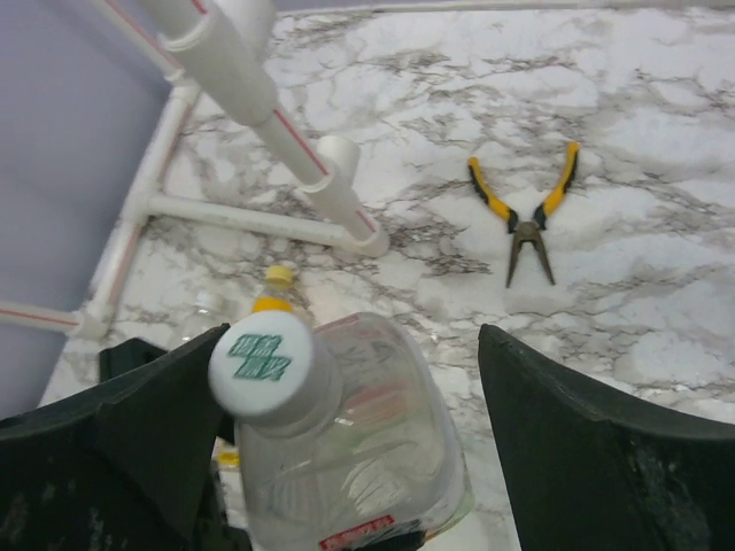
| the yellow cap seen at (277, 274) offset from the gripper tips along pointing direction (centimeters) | 25.2 |
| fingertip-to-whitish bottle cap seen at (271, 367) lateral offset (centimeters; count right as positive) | -1.9 |
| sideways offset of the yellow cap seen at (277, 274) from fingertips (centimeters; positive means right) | -9.9 |
